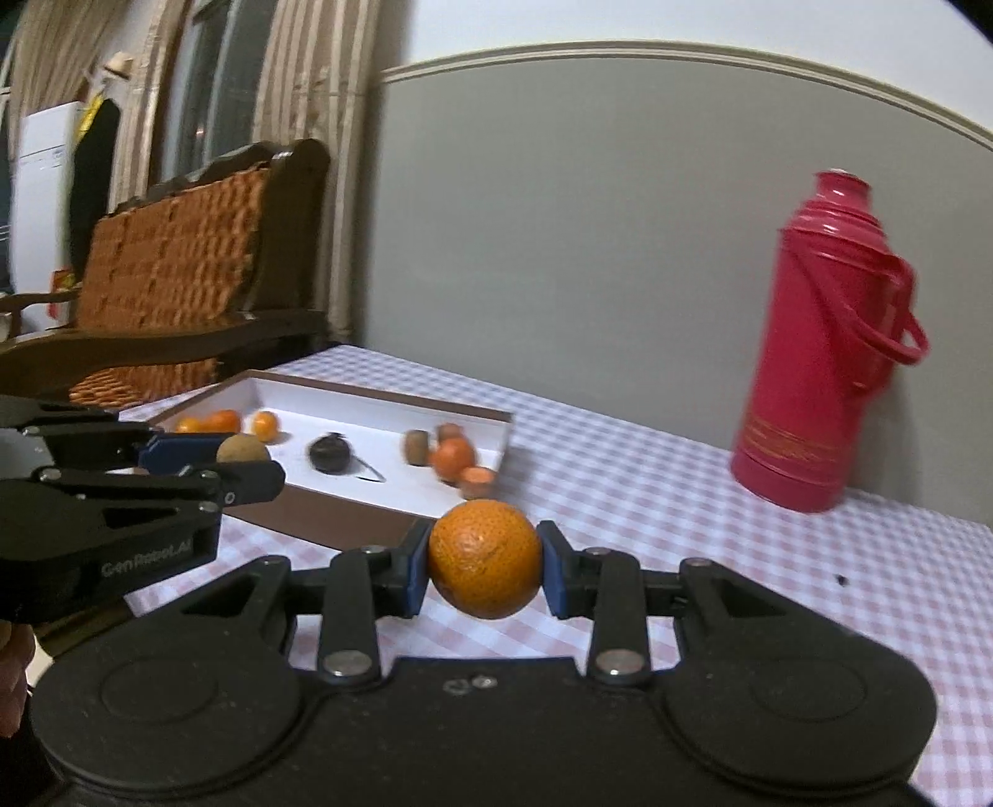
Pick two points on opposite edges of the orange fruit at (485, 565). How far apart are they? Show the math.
Physical size ≈ 3.3 cm
Edges: (485, 499), (485, 618)
Size in the image = 618 - 499 = 119 px
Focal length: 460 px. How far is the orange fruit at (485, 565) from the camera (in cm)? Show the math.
Distance from the camera = focal length × physical size / size in the image = 460 × 3.3 / 119 = 12.8 cm
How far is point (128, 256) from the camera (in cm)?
106.1
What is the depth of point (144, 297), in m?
0.933
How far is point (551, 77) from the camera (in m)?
0.561
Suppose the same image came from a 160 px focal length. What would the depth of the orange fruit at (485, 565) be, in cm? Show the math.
Distance from the camera = focal length × physical size / size in the image = 160 × 3.3 / 119 = 4.4 cm
